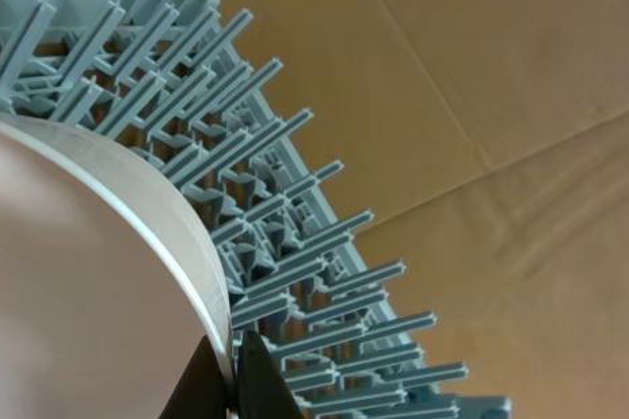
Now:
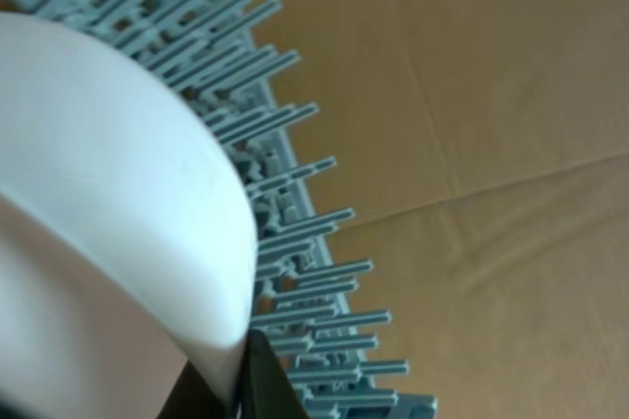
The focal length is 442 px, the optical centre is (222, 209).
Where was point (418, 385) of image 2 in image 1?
[487, 384]
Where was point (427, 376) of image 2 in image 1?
[494, 375]
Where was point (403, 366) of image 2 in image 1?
[460, 370]
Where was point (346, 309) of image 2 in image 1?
[391, 315]
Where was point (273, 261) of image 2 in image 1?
[294, 282]
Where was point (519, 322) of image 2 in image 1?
[590, 300]
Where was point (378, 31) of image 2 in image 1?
[366, 16]
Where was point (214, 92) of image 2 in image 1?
[203, 118]
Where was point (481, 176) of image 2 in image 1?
[511, 147]
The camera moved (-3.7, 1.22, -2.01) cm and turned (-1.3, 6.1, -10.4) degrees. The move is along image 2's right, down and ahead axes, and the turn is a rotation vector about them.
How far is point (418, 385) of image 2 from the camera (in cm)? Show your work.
Match in image 1: (487, 384)
Lens distortion: small
With the camera's turn undone = (487, 384) rotated by (1.3, -6.1, 10.4) degrees = (393, 402)
Disparity in x = 393 - 418 = -25 px
Pixels from centre = 393 - 222 = 171 px
Depth = (focal length * move right - pixels from centre * move ahead) / disparity = (442 * (-3.7) - 171 * (-2.01)) / (-25) = (-1635.4 - (-343.71)) / (-25) = -1291.69 / (-25) = 51.7 cm
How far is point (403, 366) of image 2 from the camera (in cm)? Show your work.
Match in image 1: (460, 370)
Lens distortion: small
With the camera's turn undone = (460, 370) rotated by (1.3, -6.1, 10.4) degrees = (371, 386)
Disparity in x = 371 - 403 = -32 px
Pixels from centre = 371 - 222 = 149 px
Depth = (focal length * move right - pixels from centre * move ahead) / disparity = (442 * (-3.7) - 149 * (-2.01)) / (-32) = (-1635.4 - (-299.49)) / (-32) = -1335.91 / (-32) = 41.7 cm
